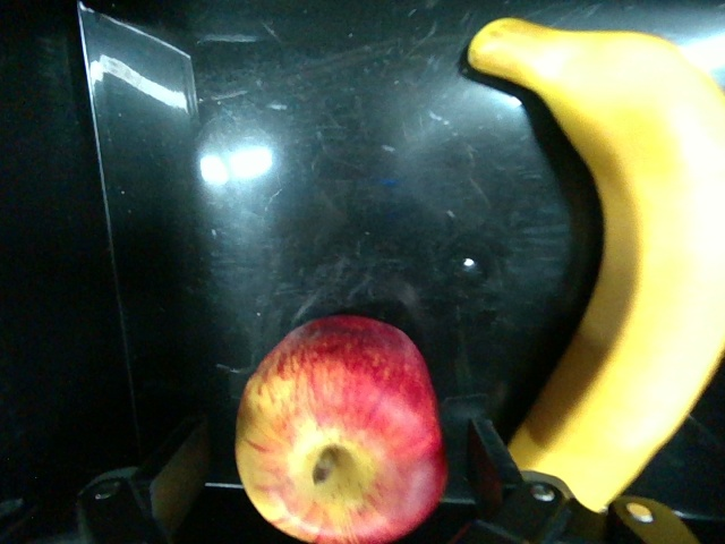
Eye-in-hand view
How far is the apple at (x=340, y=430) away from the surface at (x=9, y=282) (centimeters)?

11.8

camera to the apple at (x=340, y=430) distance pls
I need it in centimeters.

12.3

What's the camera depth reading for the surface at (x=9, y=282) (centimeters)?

14.2

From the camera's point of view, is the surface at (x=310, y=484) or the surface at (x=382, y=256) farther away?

surface at (x=382, y=256)

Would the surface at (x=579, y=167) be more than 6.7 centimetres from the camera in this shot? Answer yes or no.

Yes.

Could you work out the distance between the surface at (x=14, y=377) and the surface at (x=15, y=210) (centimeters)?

5.5

